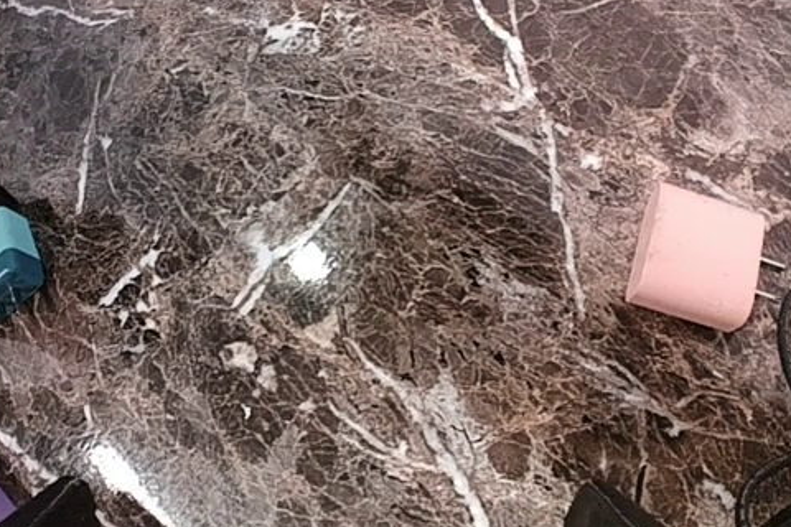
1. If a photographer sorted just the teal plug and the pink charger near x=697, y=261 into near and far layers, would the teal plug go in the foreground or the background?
The background
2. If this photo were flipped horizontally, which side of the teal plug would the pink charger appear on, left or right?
Left
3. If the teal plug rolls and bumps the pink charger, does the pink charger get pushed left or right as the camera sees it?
Right
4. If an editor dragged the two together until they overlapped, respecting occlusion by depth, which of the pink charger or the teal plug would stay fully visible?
The pink charger
